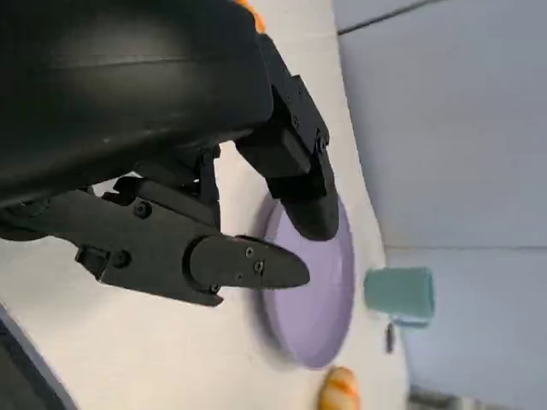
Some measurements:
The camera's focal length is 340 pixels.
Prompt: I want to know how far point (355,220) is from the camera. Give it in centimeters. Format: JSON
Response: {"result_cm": 52.9}

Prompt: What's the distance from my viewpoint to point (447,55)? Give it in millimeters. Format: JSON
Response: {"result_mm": 463}

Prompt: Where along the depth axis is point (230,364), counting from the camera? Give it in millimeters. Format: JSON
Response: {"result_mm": 256}

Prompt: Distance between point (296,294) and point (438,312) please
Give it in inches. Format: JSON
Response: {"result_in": 17.9}

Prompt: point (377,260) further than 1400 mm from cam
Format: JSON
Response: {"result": false}

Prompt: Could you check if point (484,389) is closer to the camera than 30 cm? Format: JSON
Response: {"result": false}

